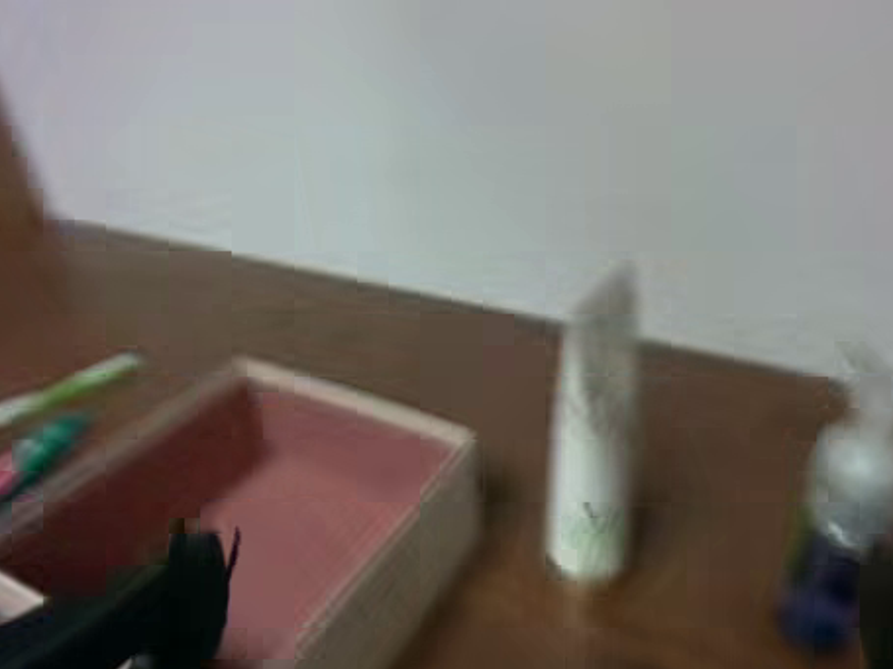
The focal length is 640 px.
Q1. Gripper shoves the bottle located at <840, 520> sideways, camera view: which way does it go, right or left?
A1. Right

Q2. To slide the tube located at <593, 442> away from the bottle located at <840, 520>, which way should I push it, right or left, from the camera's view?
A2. Left

